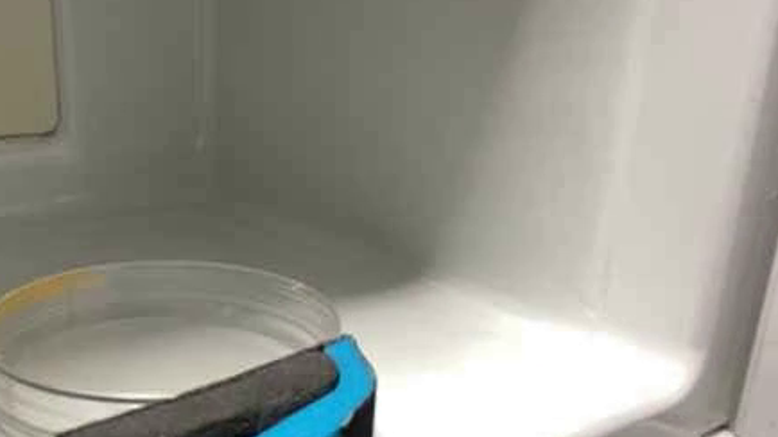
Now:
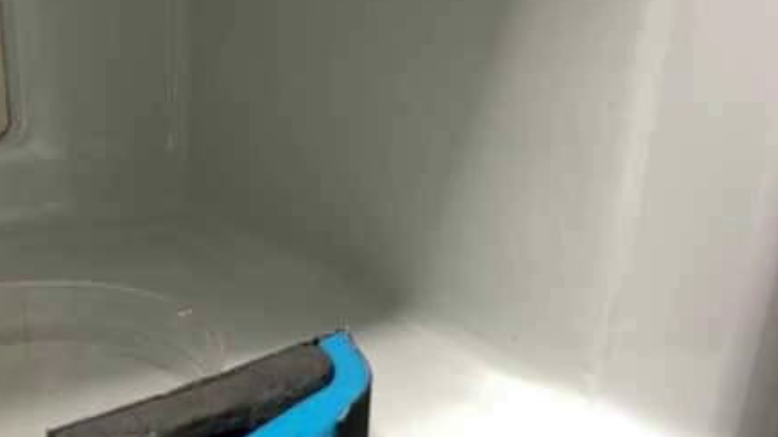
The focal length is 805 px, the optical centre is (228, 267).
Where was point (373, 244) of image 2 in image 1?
[396, 219]
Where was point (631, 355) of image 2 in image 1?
[625, 292]
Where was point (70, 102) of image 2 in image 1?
[111, 103]
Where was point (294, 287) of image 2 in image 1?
[327, 258]
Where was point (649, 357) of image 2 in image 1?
[639, 292]
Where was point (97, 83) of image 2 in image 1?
[134, 85]
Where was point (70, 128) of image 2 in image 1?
[111, 126]
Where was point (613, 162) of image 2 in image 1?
[608, 137]
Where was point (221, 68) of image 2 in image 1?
[247, 71]
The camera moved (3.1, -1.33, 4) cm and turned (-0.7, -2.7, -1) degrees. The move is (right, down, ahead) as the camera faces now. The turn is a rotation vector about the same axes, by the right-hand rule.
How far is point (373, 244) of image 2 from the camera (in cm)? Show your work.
In image 1: (396, 219)
Lens distortion: small
Corrected for the turn = (396, 219) rotated by (0.7, 2.7, 1) degrees = (437, 212)
Parallax in x = 437 − 373 = 64 px
Pixels from centre = 437 − 228 = 209 px
Depth = (focal length × move right − pixels from centre × move ahead) / parallax = (805 × 3.1 − 209 × 4) / 64 = (2495.5 − 836) / 64 = 1659.5 / 64 = 25.9 cm
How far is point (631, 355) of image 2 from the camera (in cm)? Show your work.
In image 1: (625, 292)
Lens distortion: small
Corrected for the turn = (625, 292) rotated by (0.7, 2.7, 1) degrees = (673, 290)
Parallax in y = 290 − 355 = -65 px
Pixels from centre = 290 − 267 = 23 px
Depth = (focal length × move down − pixels from centre × move ahead) / parallax = (805 × (-1.33) − 23 × 4) / (-65) = (-1070.65 − 92) / (-65) = -1162.65 / (-65) = 17.9 cm
